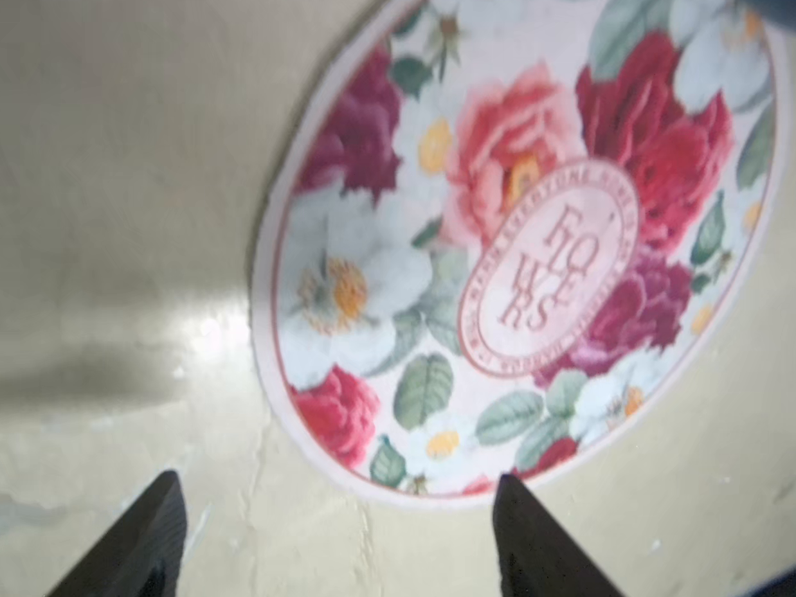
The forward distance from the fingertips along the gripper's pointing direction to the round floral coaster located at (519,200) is 47 millimetres.
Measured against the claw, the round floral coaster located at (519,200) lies right.
